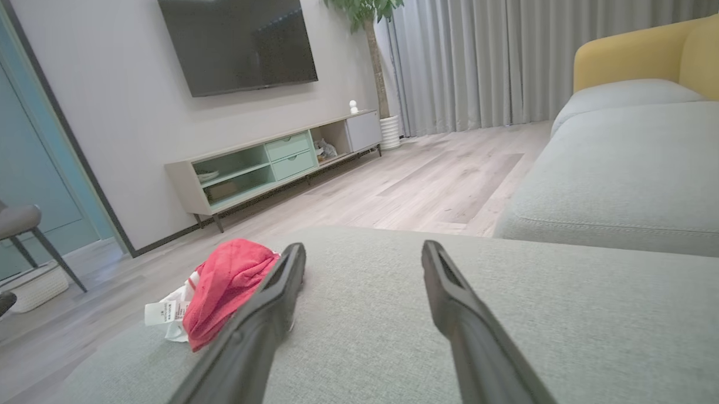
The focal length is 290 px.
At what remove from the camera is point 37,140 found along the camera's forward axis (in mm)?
2083

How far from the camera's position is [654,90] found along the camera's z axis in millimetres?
1365

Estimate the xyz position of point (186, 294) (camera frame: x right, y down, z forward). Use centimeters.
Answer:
(-21.3, 11.4, 34.7)

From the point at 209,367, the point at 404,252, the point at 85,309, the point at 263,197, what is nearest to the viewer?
the point at 209,367

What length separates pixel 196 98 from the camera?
2119mm

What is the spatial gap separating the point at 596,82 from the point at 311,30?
2.42 metres

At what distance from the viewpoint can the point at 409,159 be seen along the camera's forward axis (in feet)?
8.94

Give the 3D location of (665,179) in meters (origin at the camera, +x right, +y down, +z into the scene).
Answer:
(0.516, -0.040, 0.470)

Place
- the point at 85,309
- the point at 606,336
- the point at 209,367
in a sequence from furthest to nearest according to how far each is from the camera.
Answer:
the point at 85,309, the point at 606,336, the point at 209,367

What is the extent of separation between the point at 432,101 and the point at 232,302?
150.50 inches

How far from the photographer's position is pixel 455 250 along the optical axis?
1.275ft

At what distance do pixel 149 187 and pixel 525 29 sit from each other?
11.670ft

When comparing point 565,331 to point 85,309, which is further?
point 85,309

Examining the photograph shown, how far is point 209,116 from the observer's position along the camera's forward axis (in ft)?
7.17

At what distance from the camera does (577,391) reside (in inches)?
6.77

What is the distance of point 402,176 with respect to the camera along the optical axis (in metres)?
2.23

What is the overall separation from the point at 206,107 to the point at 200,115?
0.08 meters

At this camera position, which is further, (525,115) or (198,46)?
(525,115)

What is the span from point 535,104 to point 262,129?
9.018ft

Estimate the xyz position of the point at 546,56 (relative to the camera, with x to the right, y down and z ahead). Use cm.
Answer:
(183.3, -142.4, 290.5)

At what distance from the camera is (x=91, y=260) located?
2.01m

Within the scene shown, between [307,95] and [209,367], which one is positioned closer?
[209,367]

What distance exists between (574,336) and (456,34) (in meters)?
3.78
